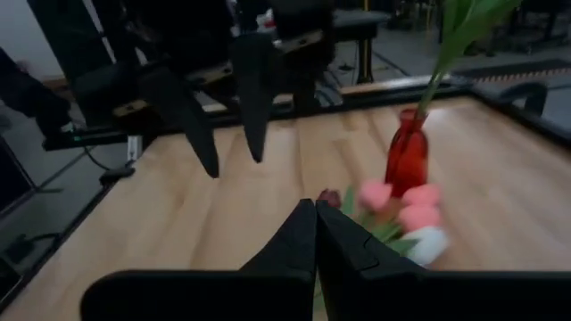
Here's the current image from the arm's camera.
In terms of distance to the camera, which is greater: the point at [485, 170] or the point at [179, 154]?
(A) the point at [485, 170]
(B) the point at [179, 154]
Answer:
B
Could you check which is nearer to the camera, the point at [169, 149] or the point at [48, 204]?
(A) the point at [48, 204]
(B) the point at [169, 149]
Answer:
A
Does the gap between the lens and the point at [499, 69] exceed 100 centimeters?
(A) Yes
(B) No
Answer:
A
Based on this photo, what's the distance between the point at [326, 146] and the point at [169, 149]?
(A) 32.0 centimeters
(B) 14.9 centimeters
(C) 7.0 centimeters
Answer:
A
